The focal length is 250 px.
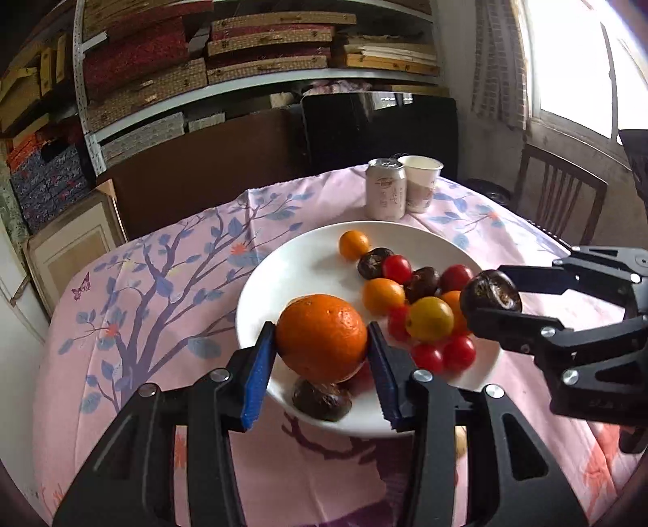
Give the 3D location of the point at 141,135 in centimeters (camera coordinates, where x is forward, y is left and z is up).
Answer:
(73.5, 75.1, 55.4)

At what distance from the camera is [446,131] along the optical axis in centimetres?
116.4

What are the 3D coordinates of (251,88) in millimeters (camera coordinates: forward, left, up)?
(906, 318, 828)

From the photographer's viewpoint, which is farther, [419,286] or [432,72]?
[432,72]

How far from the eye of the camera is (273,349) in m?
0.11

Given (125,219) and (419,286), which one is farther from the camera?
(125,219)

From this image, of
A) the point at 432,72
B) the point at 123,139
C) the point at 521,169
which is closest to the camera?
the point at 521,169

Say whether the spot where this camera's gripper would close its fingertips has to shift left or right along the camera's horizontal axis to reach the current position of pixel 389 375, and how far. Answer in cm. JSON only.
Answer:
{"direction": "right", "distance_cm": 2.5}

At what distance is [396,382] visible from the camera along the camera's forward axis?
7.6cm

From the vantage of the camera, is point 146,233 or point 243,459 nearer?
point 243,459

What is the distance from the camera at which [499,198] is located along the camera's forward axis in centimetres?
106.7

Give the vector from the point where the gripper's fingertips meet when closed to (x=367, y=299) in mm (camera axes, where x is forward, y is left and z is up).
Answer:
(98, -45, 4)

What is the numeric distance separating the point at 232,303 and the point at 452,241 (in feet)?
1.01

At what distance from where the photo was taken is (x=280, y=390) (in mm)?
162

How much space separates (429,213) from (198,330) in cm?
38.9

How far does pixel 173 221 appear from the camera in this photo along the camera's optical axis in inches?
36.38

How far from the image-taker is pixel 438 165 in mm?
357

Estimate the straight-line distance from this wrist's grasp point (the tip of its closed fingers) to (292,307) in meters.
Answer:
0.03

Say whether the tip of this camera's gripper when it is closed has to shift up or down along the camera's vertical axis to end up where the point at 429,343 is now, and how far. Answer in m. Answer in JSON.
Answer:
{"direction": "down", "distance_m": 0.025}

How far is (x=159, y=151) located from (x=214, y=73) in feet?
1.29

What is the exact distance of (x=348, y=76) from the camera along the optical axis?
95.1 centimetres

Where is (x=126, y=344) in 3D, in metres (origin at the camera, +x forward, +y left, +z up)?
(0.228, 0.238, -0.095)

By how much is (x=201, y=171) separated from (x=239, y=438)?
1.00 m

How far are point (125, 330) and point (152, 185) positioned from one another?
83.8 centimetres

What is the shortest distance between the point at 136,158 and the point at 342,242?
99.4cm

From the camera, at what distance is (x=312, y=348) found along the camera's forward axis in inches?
3.78

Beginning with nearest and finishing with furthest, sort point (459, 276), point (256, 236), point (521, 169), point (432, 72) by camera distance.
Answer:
point (459, 276)
point (256, 236)
point (521, 169)
point (432, 72)
